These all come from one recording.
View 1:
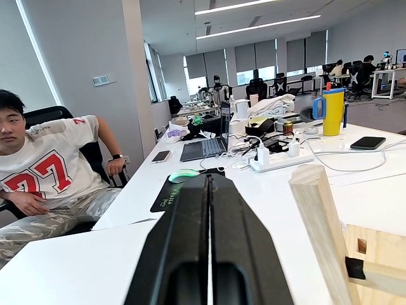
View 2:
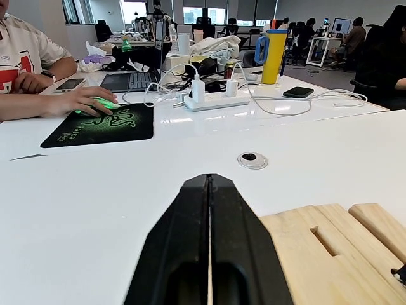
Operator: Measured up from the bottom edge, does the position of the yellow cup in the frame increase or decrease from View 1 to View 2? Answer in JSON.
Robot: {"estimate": "increase"}
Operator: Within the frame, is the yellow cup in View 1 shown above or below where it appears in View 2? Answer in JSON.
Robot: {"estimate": "below"}
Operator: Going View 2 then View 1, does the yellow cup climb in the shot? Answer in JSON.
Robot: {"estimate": "no"}
